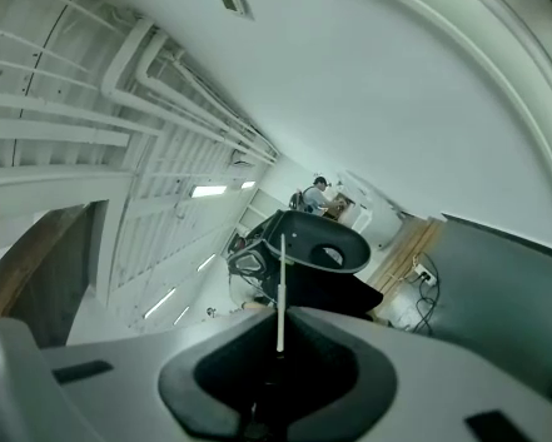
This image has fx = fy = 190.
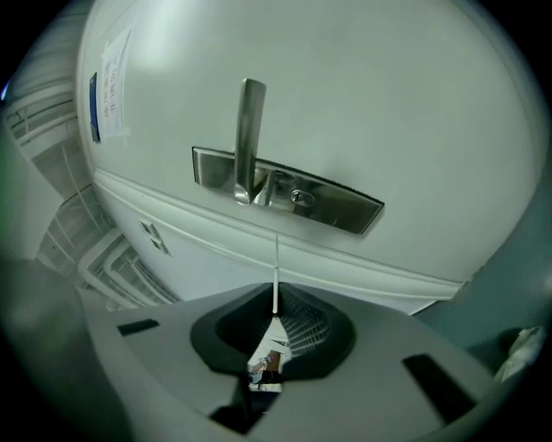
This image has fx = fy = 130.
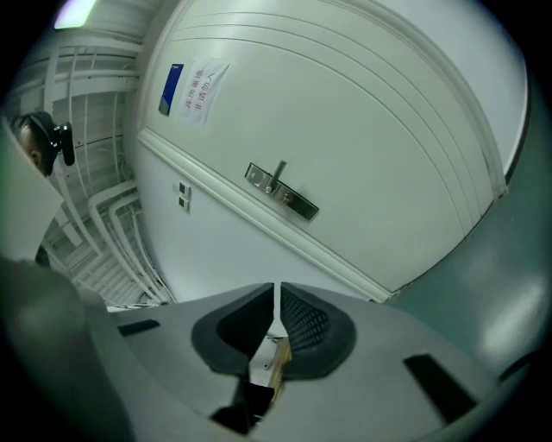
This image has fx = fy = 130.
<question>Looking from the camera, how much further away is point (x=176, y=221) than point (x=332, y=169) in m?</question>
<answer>0.438 metres.</answer>
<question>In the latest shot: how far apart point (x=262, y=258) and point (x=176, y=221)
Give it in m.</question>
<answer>0.734 metres.</answer>
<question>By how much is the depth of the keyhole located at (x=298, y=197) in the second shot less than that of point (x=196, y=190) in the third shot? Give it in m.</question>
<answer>0.445 metres.</answer>
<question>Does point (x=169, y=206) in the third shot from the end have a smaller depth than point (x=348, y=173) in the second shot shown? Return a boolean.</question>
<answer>False</answer>
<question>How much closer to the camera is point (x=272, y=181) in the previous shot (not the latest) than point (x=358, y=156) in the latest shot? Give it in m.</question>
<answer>0.181 metres.</answer>
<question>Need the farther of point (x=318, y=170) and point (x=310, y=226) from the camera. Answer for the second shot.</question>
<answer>Point (x=310, y=226).</answer>
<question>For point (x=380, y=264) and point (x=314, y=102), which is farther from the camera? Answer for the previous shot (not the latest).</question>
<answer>Point (x=380, y=264).</answer>
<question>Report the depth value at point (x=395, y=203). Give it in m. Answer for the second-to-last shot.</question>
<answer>0.171 metres.</answer>
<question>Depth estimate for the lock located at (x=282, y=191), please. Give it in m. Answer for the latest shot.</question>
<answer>0.505 metres.</answer>
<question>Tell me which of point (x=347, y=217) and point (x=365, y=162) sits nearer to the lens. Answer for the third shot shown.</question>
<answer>Point (x=365, y=162).</answer>
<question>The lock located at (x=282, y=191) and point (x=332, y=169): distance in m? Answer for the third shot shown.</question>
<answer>0.203 metres.</answer>
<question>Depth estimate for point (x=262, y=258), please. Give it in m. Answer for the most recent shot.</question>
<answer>0.750 metres.</answer>
